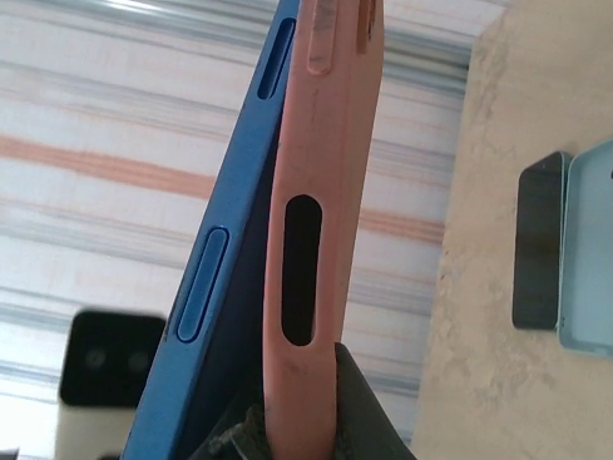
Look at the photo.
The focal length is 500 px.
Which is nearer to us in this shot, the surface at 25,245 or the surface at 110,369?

Comparing the surface at 25,245 and the surface at 110,369, the smaller distance from the camera belongs to the surface at 110,369.

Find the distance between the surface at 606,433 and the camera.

The surface at 606,433 lies at roughly 12.6 in from the camera.

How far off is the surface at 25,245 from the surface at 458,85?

From the surface at 458,85 to the surface at 25,245 it is 26.3 in.

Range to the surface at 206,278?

The surface at 206,278 sits 3.5 in from the camera.

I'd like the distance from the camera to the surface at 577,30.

The estimated depth of the surface at 577,30 from the camera is 16.9 in.

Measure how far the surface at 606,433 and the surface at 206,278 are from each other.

The segment joining the surface at 606,433 and the surface at 206,278 has a length of 13.1 in.

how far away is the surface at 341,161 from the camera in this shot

The scene depth at the surface at 341,161 is 3.0 in.

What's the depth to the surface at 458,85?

Judging by eye, the surface at 458,85 is 29.0 in from the camera.

